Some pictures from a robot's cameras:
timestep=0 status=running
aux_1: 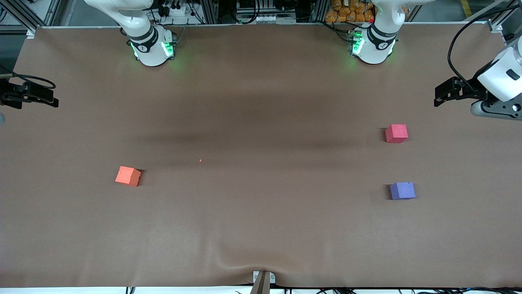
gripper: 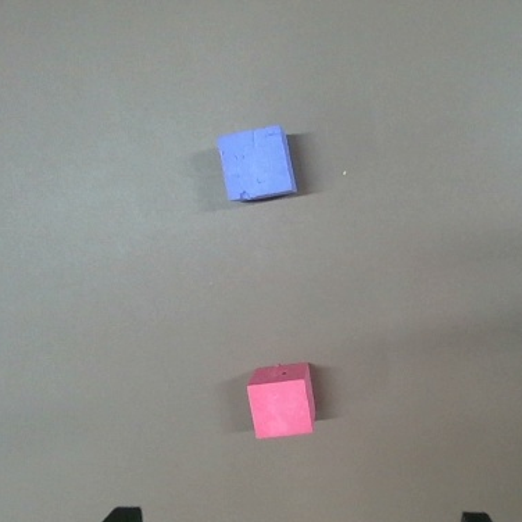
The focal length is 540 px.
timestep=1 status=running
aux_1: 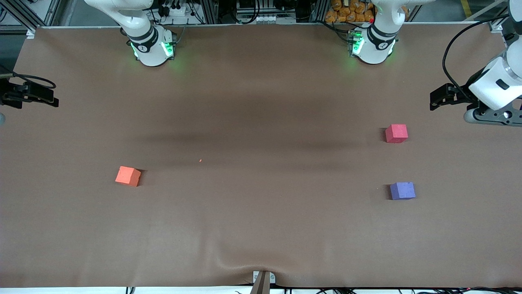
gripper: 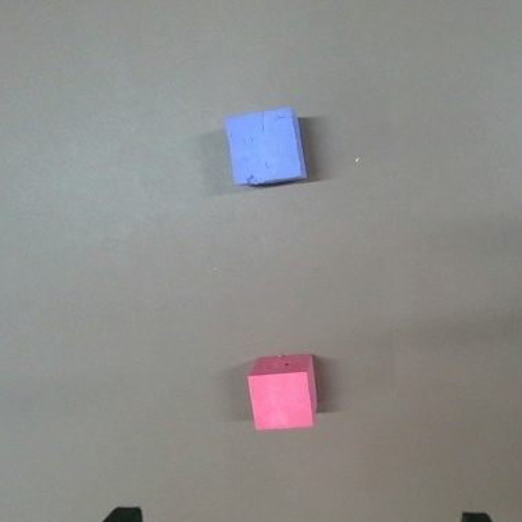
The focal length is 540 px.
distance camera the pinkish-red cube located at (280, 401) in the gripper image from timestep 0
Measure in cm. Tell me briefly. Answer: The depth is 55.3 centimeters.
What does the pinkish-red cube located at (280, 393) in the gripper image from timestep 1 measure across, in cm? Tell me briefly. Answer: I'd say 6.7 centimeters.
